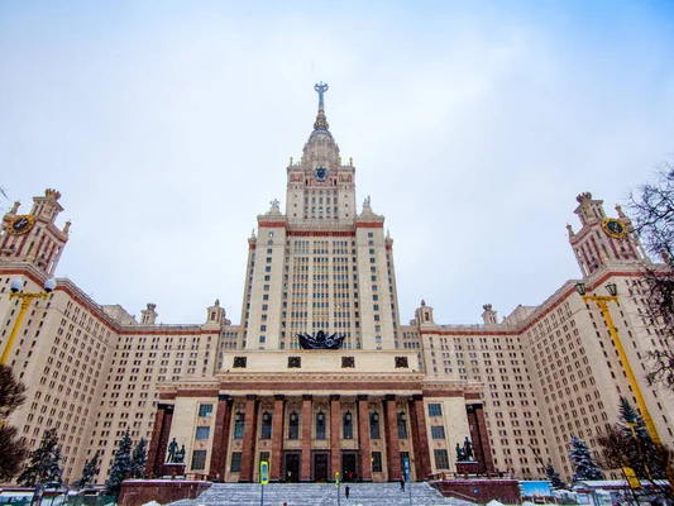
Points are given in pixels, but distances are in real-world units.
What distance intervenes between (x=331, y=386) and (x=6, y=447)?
31.9 metres

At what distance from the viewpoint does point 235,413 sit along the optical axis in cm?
5273

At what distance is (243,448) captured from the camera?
48.2 m

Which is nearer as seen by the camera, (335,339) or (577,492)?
(577,492)

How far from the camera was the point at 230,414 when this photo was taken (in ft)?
170

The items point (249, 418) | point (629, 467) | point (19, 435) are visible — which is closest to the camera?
point (629, 467)

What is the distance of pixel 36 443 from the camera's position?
69.0 m

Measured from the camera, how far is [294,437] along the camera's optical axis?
52.6 metres

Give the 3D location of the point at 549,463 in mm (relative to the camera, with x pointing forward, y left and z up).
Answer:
(78664, -38918, -38712)

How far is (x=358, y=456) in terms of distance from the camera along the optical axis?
50.2 m

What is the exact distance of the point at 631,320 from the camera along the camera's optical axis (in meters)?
70.6

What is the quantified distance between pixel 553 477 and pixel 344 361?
131 feet

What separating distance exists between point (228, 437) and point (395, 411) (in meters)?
20.4

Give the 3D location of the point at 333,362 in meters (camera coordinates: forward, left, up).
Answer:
(55.03, 0.55, -14.25)

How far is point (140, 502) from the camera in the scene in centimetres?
3764

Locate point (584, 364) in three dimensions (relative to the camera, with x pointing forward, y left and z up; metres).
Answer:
(79.33, -45.71, -20.73)

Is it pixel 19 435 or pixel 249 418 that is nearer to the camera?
pixel 249 418

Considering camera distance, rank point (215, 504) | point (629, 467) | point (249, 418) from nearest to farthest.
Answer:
point (629, 467) → point (215, 504) → point (249, 418)

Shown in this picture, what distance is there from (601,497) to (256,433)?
3557cm

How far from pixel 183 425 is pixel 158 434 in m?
3.05

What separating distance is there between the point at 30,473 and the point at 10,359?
20523mm

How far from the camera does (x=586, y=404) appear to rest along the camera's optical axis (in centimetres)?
7813

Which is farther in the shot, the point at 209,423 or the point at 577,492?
the point at 209,423
